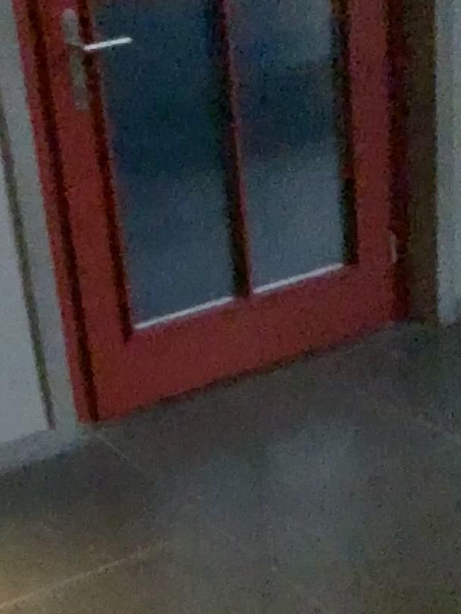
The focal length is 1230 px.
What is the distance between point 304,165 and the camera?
3846 mm

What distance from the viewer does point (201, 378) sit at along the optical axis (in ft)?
11.5

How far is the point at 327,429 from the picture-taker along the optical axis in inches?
125

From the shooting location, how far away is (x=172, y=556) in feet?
8.73

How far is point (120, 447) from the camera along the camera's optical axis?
10.5 feet

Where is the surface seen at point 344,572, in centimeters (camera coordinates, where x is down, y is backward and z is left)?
(55, -254, -24)

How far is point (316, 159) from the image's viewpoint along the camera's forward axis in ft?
12.7

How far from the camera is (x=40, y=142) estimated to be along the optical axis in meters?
3.08

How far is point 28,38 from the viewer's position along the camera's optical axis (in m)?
2.99

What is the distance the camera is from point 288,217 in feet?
12.6

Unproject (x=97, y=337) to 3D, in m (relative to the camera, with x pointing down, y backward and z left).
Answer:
(0.08, -3.32, 0.36)
